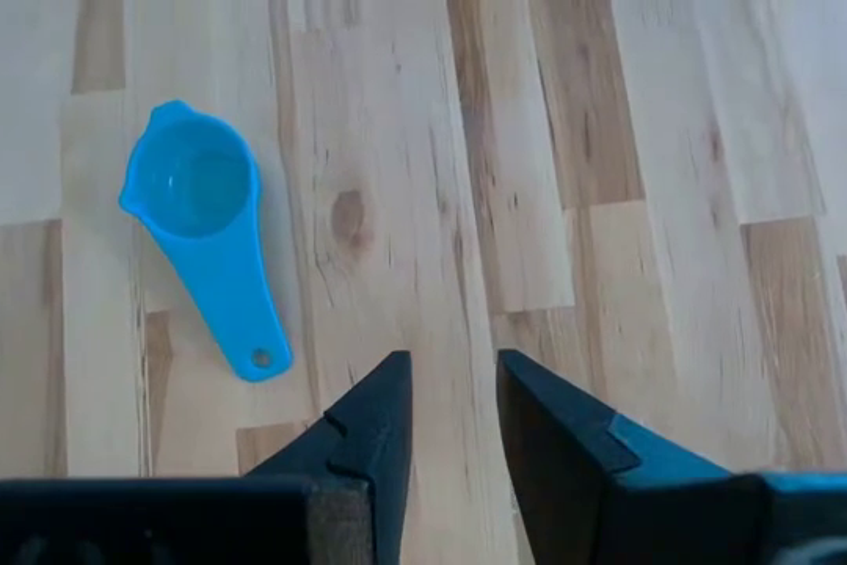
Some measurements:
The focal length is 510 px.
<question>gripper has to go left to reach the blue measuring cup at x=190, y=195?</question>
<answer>yes</answer>
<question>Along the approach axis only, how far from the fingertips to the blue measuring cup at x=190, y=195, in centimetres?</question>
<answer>15.8cm</answer>
